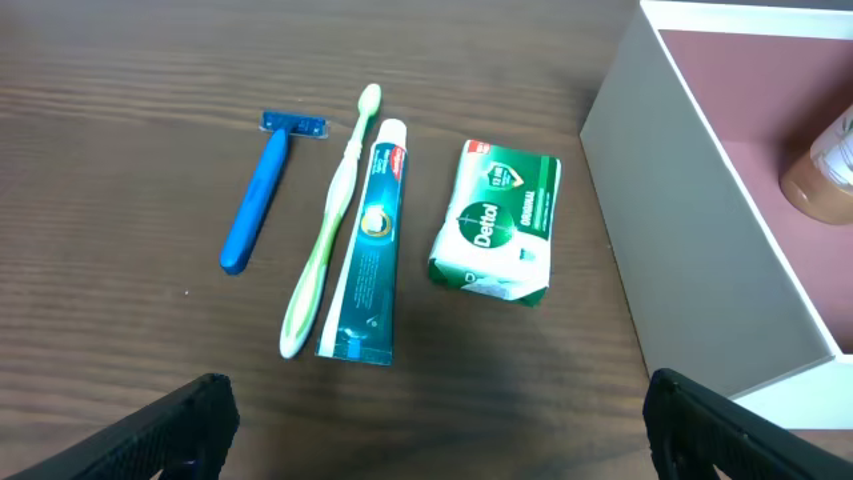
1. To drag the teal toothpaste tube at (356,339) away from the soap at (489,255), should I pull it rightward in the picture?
no
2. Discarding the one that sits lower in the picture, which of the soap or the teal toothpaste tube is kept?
the soap
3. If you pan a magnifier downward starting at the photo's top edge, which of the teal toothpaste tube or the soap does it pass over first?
the soap
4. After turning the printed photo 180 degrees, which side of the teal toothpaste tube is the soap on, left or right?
left
